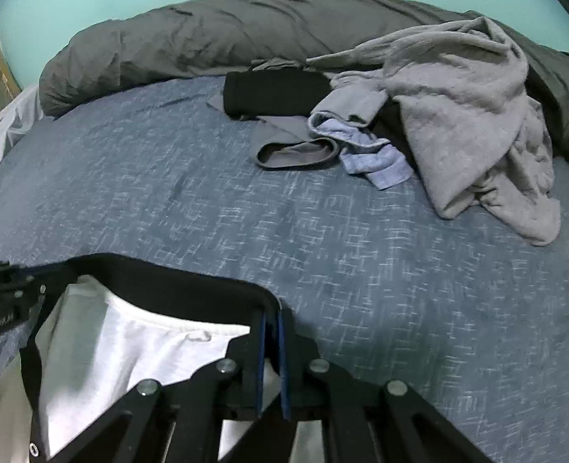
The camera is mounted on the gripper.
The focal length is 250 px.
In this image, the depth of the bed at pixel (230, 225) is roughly 20.2 centimeters.
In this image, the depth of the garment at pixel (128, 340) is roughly 12.9 centimeters.
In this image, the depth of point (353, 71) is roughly 29.8 centimeters.
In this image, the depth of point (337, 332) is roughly 14.6 centimeters.
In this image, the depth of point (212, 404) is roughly 5.4 centimeters.
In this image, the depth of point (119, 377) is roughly 11.4 centimeters.
